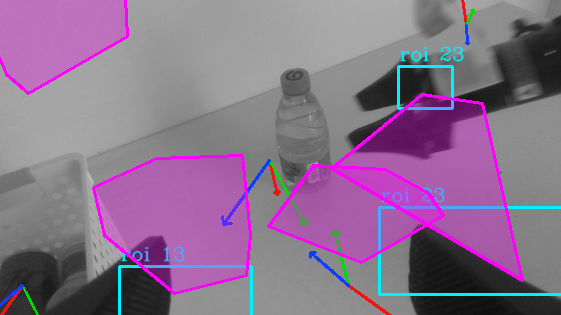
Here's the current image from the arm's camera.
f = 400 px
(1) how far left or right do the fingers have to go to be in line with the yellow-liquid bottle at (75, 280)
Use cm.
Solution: left 20 centimeters
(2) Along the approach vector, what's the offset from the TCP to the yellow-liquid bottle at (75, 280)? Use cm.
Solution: about 21 centimeters
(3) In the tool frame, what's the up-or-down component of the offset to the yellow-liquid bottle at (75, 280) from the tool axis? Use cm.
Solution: down 18 centimeters
